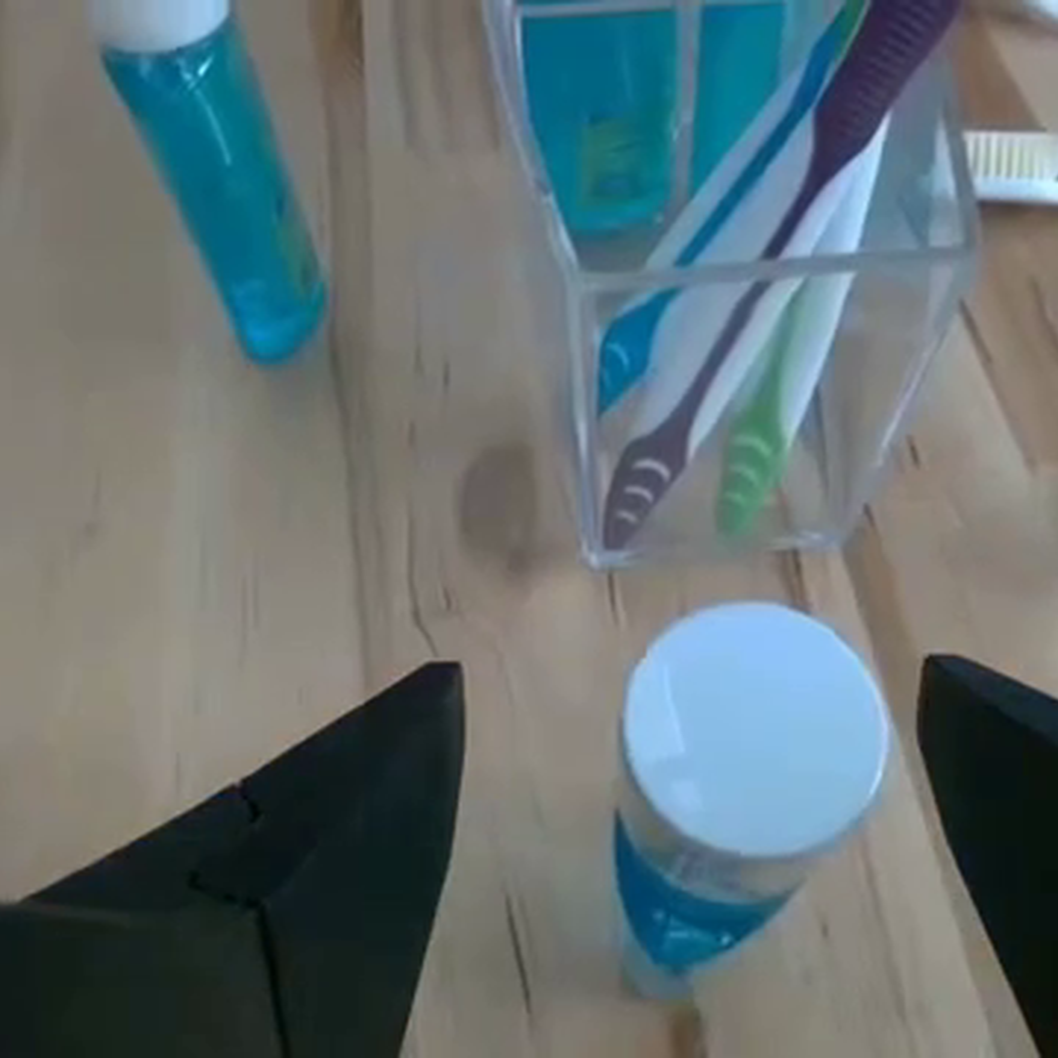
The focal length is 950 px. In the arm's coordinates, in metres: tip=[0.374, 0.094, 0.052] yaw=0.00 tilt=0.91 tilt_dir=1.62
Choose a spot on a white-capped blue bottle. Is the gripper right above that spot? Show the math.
White-capped blue bottle: at (745, 780)
Where the gripper would land: (710, 690)
Gap right in the image ≈ 0.001 m
Gap up in the image ≈ -0.018 m
Image right, in the arm's axes = (cos(yaw), sin(yaw)) = (cos(0.00), sin(0.00)) = (1.000, 0.000)
Image up, in the arm's axes = (-sin(yaw), cos(yaw)) = (0.000, 1.000)
Move = gap right × image right + gap up × image up = 0.001 × (1.000, 0.000) + (-0.018) × (0.000, 1.000) = (0.001, -0.018) m
New position = tip + move = (0.374, 0.094) + (0.001, -0.018) = (0.375, 0.076) m
Length of the move = √(0.001² + (-0.018)²) = 0.018 m
Lined up (within 0.02 m)? 0.018 < 0.02, so yes
